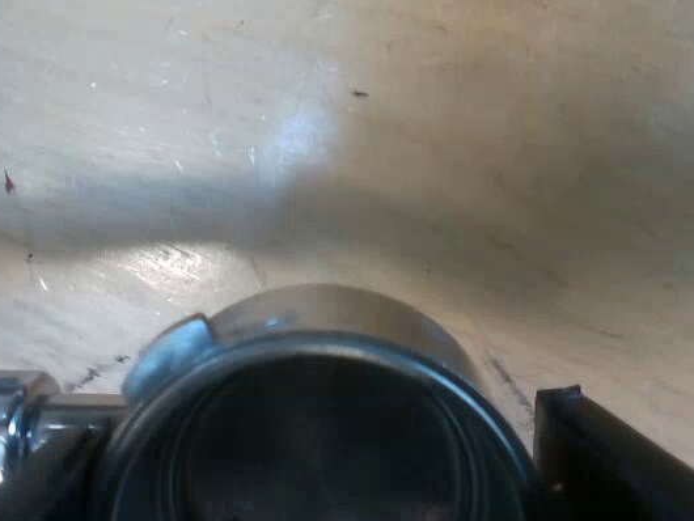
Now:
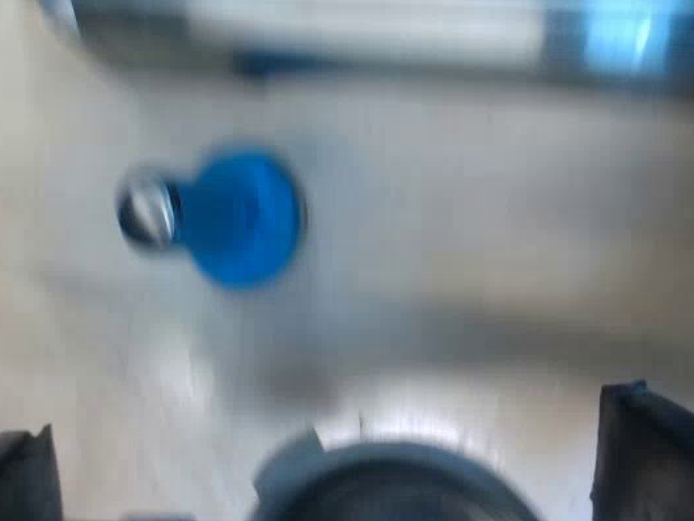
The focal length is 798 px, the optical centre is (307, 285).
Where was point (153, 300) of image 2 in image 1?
out of view
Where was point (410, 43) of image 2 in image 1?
out of view
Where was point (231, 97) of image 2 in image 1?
out of view
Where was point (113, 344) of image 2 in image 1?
out of view
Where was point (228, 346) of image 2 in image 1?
out of view
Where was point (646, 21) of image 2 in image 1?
out of view
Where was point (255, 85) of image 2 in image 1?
out of view
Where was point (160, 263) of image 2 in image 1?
out of view
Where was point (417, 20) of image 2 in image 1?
out of view
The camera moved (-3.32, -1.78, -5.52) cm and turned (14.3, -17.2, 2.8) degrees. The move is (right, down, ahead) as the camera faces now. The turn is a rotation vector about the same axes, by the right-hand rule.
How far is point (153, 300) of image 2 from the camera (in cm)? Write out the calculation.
In image 1: out of view, so can't triangulate
Estimated depth ≈ 33.6 cm
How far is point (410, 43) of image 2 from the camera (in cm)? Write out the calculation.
In image 1: out of view, so can't triangulate
Estimated depth ≈ 23.1 cm
